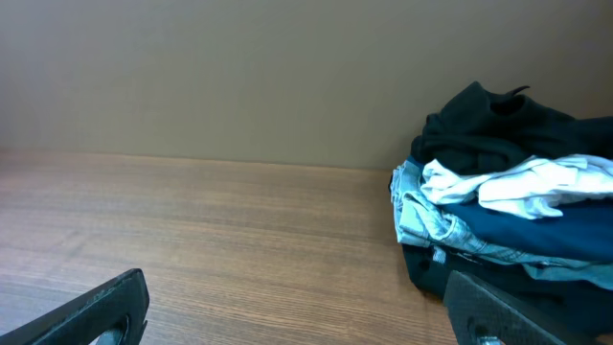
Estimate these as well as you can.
In this image, the depth of the black cloth located at (492, 128) is roughly 0.354 m.
The lateral correction needed for the black cloth located at (492, 128) is to the right.
